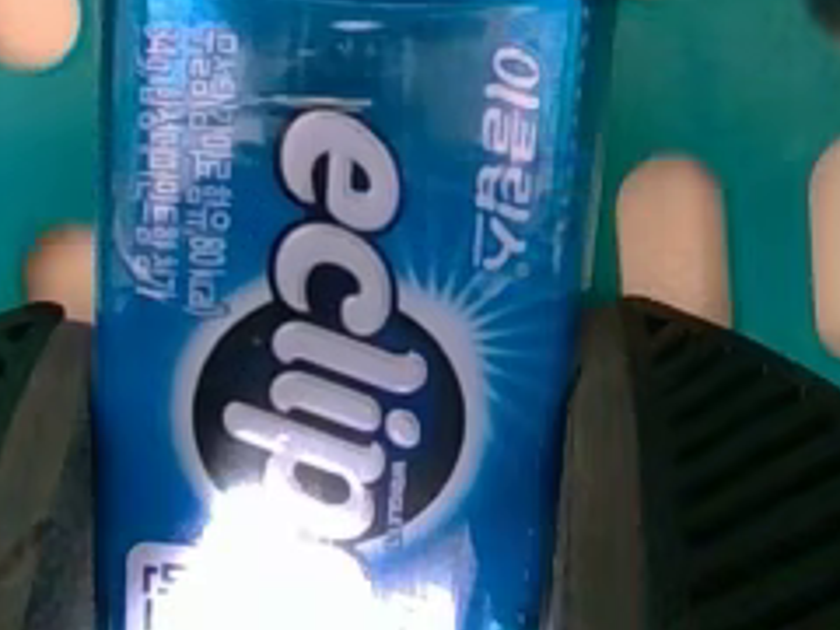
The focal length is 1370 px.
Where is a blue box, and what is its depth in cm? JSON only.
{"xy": [351, 138], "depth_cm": 10.5}
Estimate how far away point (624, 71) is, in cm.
12.4
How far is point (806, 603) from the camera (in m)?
0.085
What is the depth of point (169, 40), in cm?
10.4
